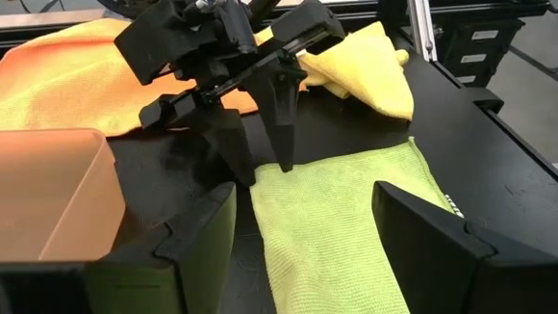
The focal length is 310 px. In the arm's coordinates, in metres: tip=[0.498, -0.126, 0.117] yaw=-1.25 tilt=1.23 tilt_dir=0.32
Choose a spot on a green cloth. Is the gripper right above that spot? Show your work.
Green cloth: at (331, 276)
Spot straight below the gripper: below the image
Error right in the image ≈ 0.023 m
Error up in the image ≈ 0.026 m
Image right, in the arm's axes = (cos(yaw), sin(yaw)) = (cos(-1.25), sin(-1.25)) = (0.315, -0.949)
Image up, in the arm's axes = (-sin(yaw), cos(yaw)) = (0.949, 0.315)
Move = error right × image right + error up × image up = 0.023 × (0.315, -0.949) + 0.026 × (0.949, 0.315) = (0.032, -0.014) m
New position = tip + move = (0.498, -0.126) + (0.032, -0.014) = (0.530, -0.140) m
Distance to move = √(0.032² + (-0.014)²) = 0.035 m
Lined up (within 0.02 m)? 0.035 ≥ 0.02, so no
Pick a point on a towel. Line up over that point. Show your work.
Towel: at (62, 84)
Spot straight below the gripper: below the image
Error right in the image ≈ -0.229 m
Error up in the image ≈ 0.208 m
Image right, in the arm's axes = (cos(yaw), sin(yaw)) = (cos(-1.25), sin(-1.25)) = (0.315, -0.949)
Image up, in the arm's axes = (-sin(yaw), cos(yaw)) = (0.949, 0.315)
Move = error right × image right + error up × image up = -0.229 × (0.315, -0.949) + 0.208 × (0.949, 0.315) = (0.125, 0.283) m
New position = tip + move = (0.498, -0.126) + (0.125, 0.283) = (0.623, 0.157) m
Distance to move = √(0.125² + 0.283²) = 0.309 m
Already lined up (within 0.02 m)? 0.309 ≥ 0.02, so no
